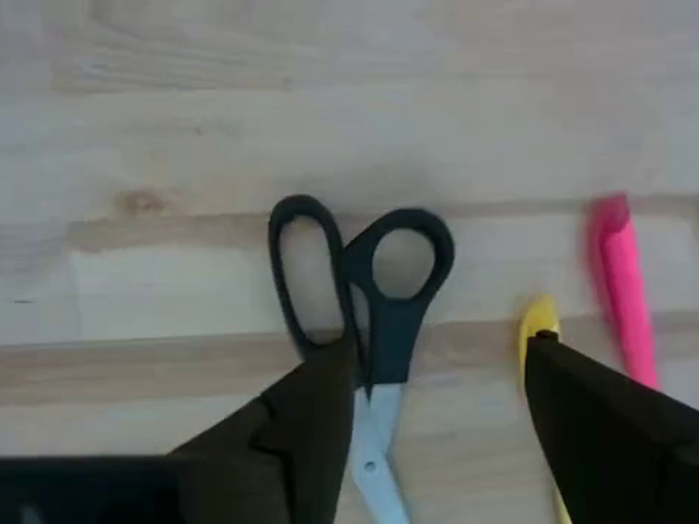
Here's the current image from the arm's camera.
If a sheet were pulled sideways across the picture so it covered the yellow pen seen at (540, 318) before the scissors, which side would it come from, right or left?

right

Which way does the scissors slide in the picture if it's pulled toward the yellow pen seen at (540, 318), left or right?

right

To push the pink pen seen at (612, 252) aside, should the gripper travel along the right or left part of the frame?

right

Compared with panning left, does panning the camera right carry more or less chance of the pink pen seen at (612, 252) blocking the middle of the view?

more

